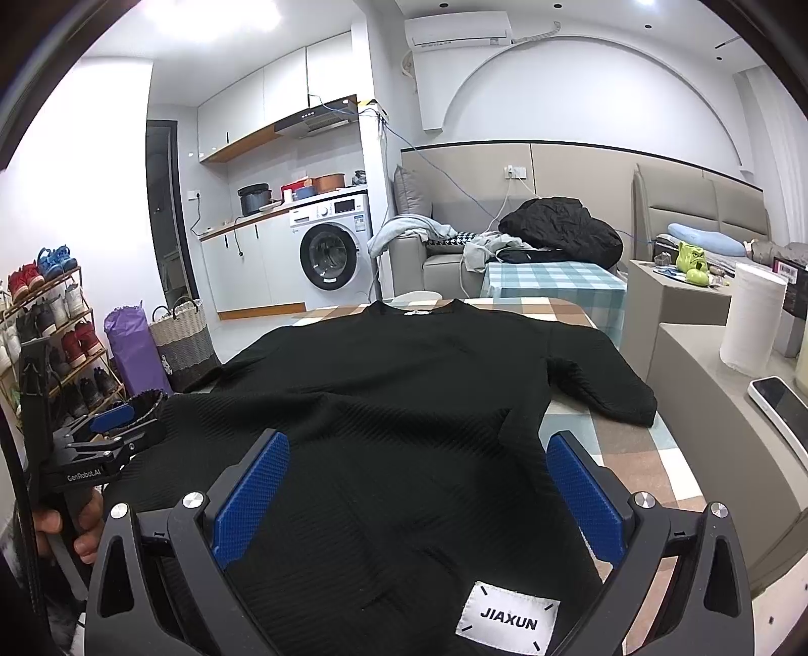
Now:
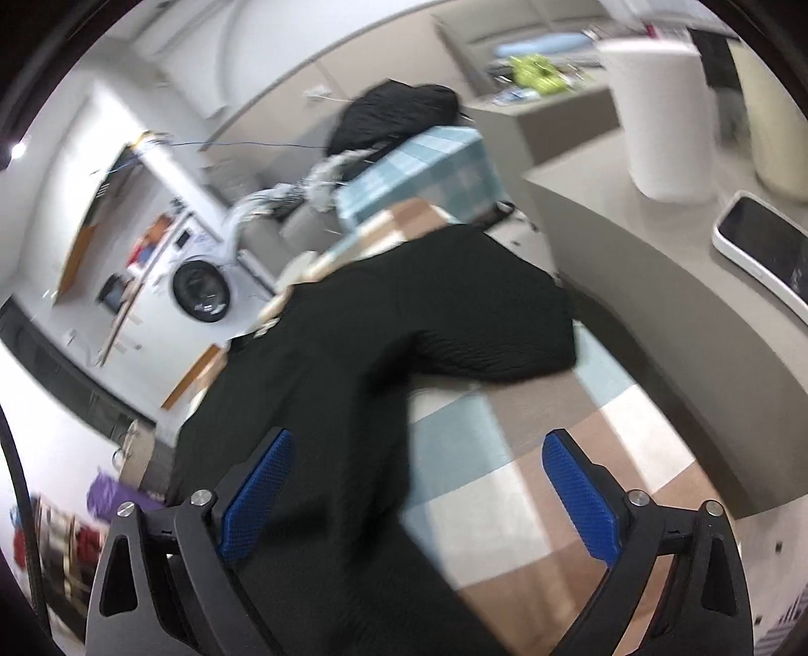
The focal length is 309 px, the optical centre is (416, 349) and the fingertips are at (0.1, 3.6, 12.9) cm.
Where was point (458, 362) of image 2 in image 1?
[592, 393]
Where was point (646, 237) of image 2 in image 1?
[714, 378]
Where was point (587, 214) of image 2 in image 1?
[688, 357]
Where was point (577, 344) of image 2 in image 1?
[654, 419]
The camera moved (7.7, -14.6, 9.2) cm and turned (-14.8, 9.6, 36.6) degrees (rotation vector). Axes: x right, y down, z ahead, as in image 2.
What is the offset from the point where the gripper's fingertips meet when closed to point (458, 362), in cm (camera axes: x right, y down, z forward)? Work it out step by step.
In image 1: (592, 393)
Lens distortion: large, but it mostly cancels out here
Without the rotation = (592, 393) rotated by (14.8, -9.6, -36.6) degrees = (505, 223)
Shift in y = 223 − 362 = -139 px
Pixels from centre = 223 − 349 = -126 px
Depth = (focal length × move down − pixels from centre × move ahead) / shift = (309 × (-14.6) − (-126) × 9.2) / (-139) = (-4511.4 − (-1159.2)) / (-139) = -3352.2 / (-139) = 24.1 cm
Right of the camera = (x − centre x) × depth / focal length = (458 − 416) × 24.1 / 309 = 3.3 cm
Down from the camera = (y − centre y) × depth / focal length = (362 − 349) × 24.1 / 309 = 1.0 cm
Offset = (right, down, depth) − fingertips = (3.3, 1.0, 24.1) − (0.1, 3.6, 12.9) = (3.2, -2.6, 11.2) cm
Would closing now pinch that exact spot? no
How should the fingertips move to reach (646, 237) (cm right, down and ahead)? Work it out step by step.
In image 1: (714, 378)
Lens distortion: too large to triangulate
Depth ≈ 15.6 cm
Right of the camera ≈ 15.5 cm
Down from the camera ≈ -7.6 cm
Offset = (right, down, depth) − fingertips = (15.5, -7.6, 15.6) − (0.1, 3.6, 12.9) = (15.4, -11.2, 2.7) cm
Would closing now pinch that exact spot? no
